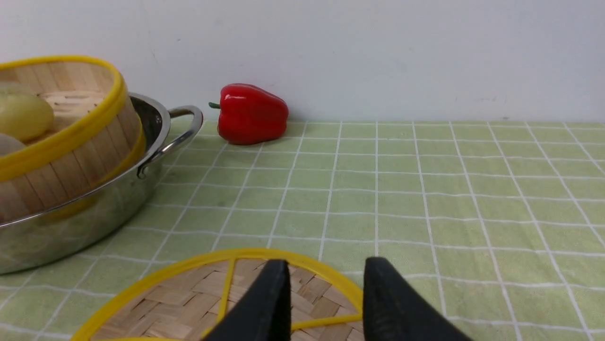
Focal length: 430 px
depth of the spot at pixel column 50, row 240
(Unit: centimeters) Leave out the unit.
35.3
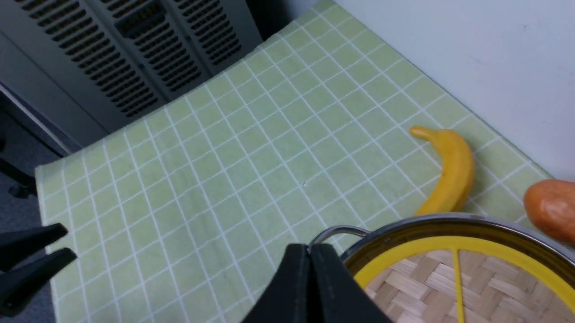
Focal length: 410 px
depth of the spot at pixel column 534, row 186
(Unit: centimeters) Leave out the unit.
43.5
